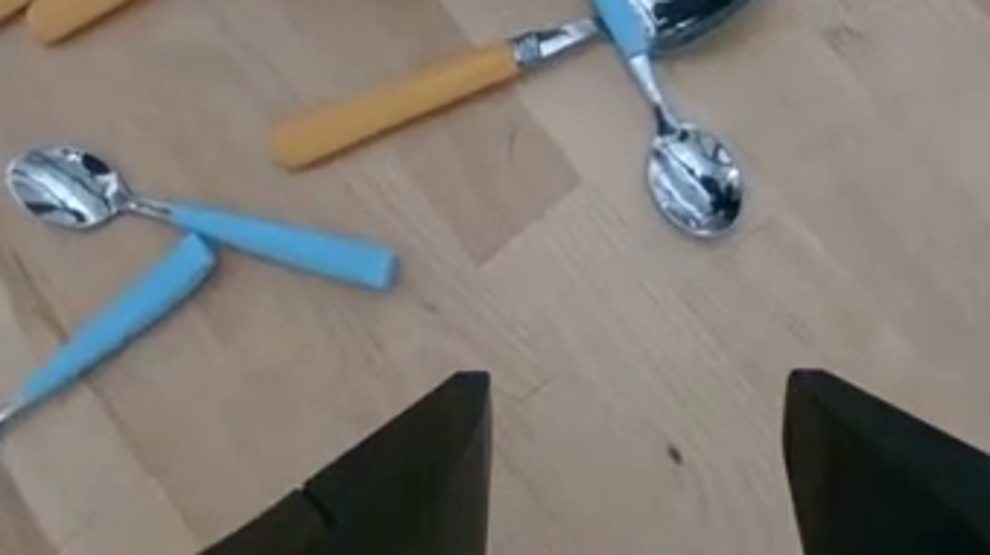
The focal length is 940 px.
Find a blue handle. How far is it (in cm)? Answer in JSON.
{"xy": [167, 284], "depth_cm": 33.8}
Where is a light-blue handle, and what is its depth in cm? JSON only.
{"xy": [348, 258], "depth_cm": 32.8}
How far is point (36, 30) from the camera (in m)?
0.37
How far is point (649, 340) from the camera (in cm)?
31.6
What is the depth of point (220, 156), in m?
0.35
